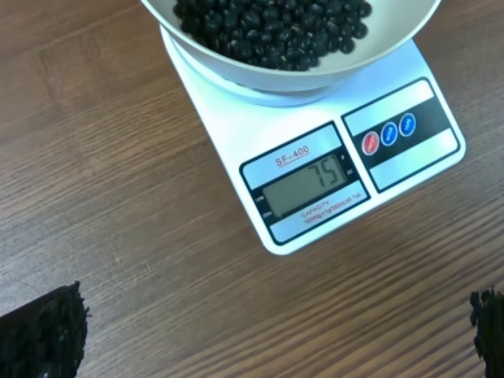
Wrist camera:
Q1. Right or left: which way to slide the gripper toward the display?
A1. right

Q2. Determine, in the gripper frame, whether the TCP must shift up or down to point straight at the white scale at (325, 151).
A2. down

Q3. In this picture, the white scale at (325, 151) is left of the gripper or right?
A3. right

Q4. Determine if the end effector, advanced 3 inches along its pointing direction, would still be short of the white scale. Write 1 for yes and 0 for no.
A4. 1

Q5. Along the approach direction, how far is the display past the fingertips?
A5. ~6.4 inches

